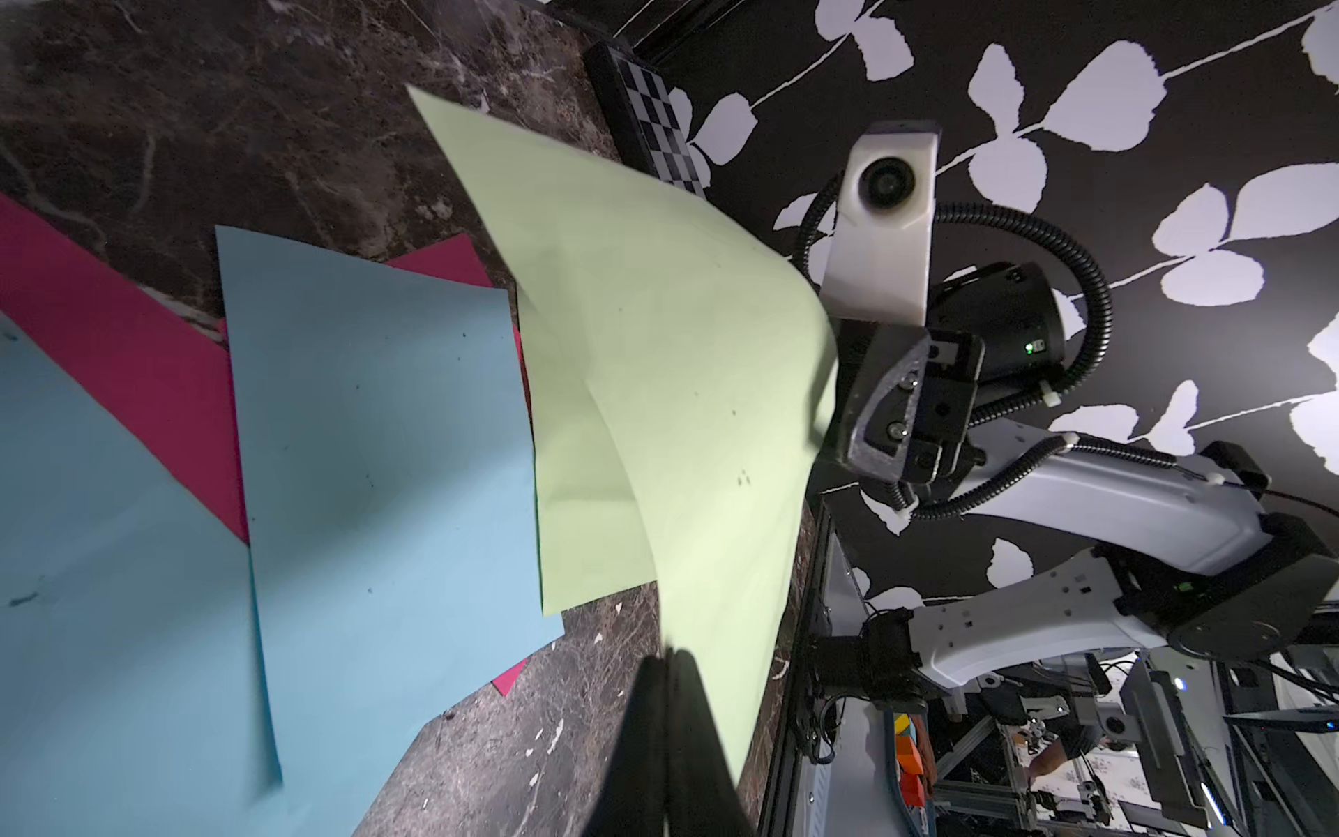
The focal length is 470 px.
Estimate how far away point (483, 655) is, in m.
0.24
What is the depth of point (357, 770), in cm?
18.9
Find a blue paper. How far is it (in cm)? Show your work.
Position in the image: (383, 423)
Edges: (248, 522), (534, 490)
Span in pixels = sqrt((534 - 248)^2 + (522 - 490)^2) = 288 px
True span: about 13.9 cm
Depth = focal length * true span / span in pixels = 470 * 13.9 / 288 = 22.7 cm
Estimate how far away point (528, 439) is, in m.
0.31
